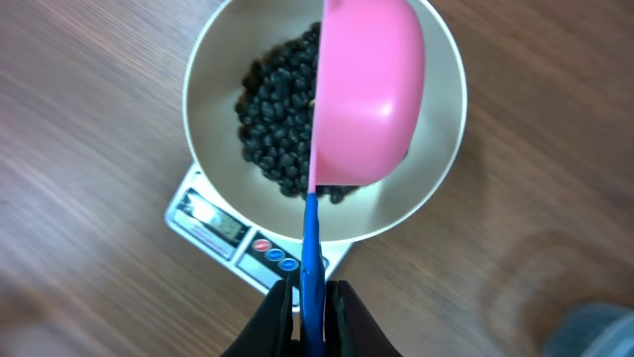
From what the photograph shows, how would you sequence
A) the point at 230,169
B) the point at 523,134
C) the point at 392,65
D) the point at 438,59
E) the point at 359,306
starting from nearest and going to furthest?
the point at 359,306, the point at 392,65, the point at 438,59, the point at 230,169, the point at 523,134

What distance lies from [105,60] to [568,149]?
0.432 metres

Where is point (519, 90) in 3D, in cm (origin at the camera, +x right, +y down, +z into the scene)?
(17.8, -7.5, 27.6)

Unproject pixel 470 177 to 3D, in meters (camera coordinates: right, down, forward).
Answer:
(0.138, -0.001, 0.282)

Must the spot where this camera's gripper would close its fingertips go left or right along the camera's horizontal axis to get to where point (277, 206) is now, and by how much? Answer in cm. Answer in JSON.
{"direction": "left", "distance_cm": 2.5}

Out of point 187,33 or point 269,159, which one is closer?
point 269,159

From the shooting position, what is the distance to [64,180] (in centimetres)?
31.8

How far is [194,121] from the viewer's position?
20.4cm

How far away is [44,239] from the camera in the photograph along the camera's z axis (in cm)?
32.4

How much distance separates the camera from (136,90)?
307mm

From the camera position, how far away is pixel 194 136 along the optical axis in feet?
0.660

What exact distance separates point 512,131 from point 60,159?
0.428 meters

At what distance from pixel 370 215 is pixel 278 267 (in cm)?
11.0

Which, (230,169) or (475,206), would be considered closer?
(230,169)

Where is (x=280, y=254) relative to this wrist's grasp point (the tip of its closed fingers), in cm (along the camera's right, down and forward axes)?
(-2.8, 3.2, 18.5)

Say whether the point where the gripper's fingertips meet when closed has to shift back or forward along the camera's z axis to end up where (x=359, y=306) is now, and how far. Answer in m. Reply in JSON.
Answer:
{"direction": "back", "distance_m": 0.020}

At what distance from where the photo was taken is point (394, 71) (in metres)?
0.104

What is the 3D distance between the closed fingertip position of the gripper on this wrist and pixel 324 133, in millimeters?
54

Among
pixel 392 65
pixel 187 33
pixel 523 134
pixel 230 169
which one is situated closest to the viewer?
pixel 392 65

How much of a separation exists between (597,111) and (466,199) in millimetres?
132

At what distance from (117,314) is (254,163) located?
224 mm

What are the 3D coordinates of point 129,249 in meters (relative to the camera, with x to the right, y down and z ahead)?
(-0.182, 0.071, 0.315)

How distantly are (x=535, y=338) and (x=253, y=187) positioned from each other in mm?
282

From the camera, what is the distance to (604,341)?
0.215 m

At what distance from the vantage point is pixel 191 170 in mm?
284

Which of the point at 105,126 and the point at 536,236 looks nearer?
the point at 536,236

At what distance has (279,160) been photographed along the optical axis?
0.238 metres
